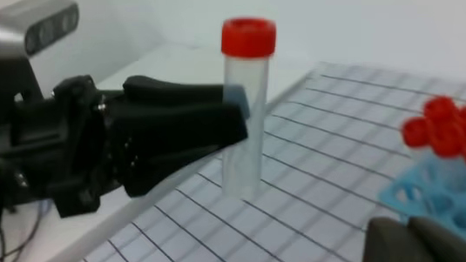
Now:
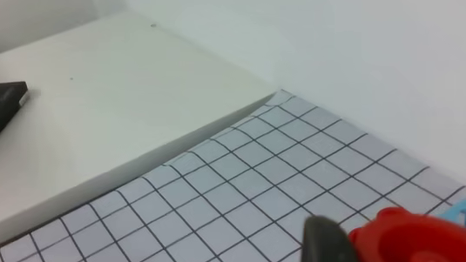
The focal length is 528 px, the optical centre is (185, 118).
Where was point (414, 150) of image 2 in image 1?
[454, 71]
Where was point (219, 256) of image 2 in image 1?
[299, 196]
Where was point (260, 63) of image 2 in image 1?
[297, 45]
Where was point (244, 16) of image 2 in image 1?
[272, 7]
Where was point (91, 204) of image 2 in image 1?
[175, 189]
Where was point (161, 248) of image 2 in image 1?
[246, 204]
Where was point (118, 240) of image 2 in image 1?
[206, 207]
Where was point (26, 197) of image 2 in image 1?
[118, 200]
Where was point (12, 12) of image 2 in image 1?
[66, 71]
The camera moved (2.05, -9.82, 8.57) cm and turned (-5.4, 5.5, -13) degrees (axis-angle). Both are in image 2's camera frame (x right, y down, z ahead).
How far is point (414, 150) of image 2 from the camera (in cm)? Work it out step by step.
Match in image 1: (454, 71)
Lens distortion: small
Corrected for the turn = (454, 71) rotated by (5.4, -5.5, 13) degrees = (404, 78)
Shift in y = 78 - 150 = -72 px
Pixels from centre = 78 - 118 = -40 px
Depth = (focal length * move down - pixels from centre * move ahead) / shift = (528 * (-9.82) - (-40) * 8.57) / (-72) = (-5184.96 - (-342.8)) / (-72) = -4842.16 / (-72) = 67.3 cm
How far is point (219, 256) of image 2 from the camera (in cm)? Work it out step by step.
Match in image 1: (299, 196)
Lens distortion: small
Corrected for the turn = (299, 196) rotated by (5.4, -5.5, 13) degrees = (232, 163)
Shift in y = 163 - 256 = -93 px
Pixels from centre = 163 - 118 = 45 px
Depth = (focal length * move down - pixels from centre * move ahead) / shift = (528 * (-9.82) - 45 * 8.57) / (-93) = (-5184.96 - 385.65) / (-93) = -5570.61 / (-93) = 59.9 cm
